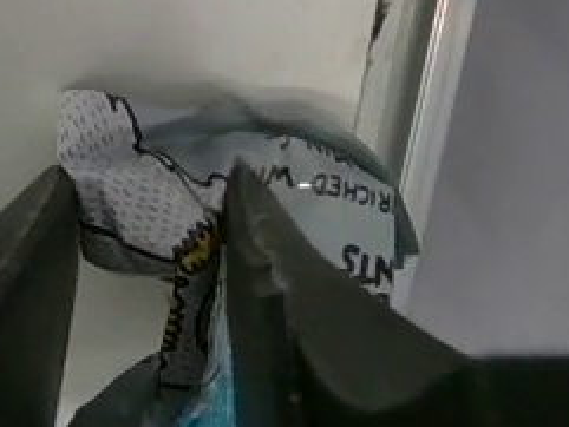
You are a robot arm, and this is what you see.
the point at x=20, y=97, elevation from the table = 0.0 cm
